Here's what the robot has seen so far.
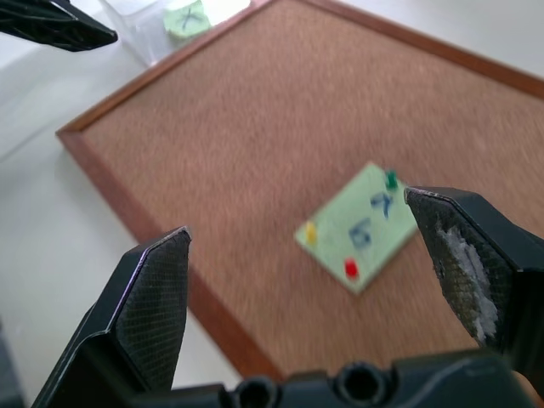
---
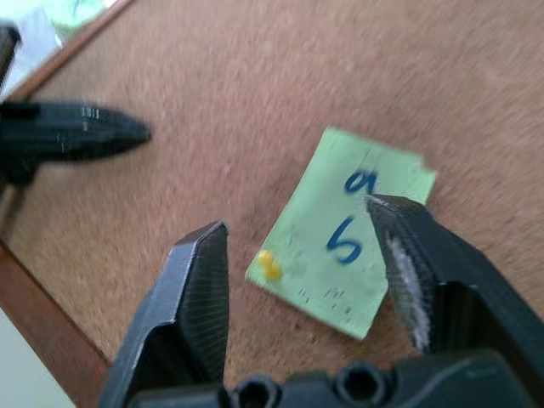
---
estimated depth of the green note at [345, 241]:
0.137 meters.
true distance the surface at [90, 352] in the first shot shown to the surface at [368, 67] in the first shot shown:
0.303 meters.
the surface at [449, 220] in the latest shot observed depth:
0.132 meters.
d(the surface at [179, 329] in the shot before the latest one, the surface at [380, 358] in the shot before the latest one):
0.129 meters.
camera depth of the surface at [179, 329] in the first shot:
0.087 meters.
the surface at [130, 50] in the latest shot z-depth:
0.243 meters.
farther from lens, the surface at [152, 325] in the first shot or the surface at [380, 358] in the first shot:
The surface at [380, 358] in the first shot.
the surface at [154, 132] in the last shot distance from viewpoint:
0.196 meters.
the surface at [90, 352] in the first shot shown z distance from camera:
0.059 meters.
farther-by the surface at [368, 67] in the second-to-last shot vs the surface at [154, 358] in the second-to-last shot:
0.223 meters.
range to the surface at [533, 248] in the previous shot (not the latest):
0.060 meters.
